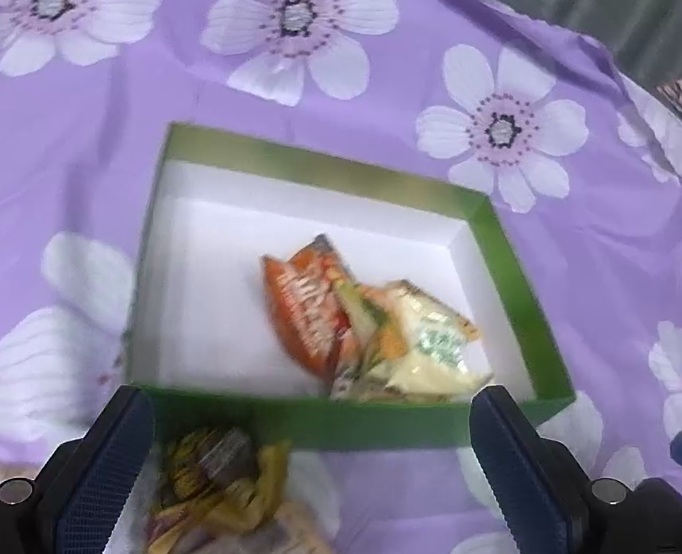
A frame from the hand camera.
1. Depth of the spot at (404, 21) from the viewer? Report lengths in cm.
~51.9cm
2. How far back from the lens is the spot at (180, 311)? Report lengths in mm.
~299mm
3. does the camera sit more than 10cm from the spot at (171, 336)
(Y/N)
Y
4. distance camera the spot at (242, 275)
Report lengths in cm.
~33.8cm
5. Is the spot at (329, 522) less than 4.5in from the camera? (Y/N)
N
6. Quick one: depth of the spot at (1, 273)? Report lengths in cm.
~25.1cm
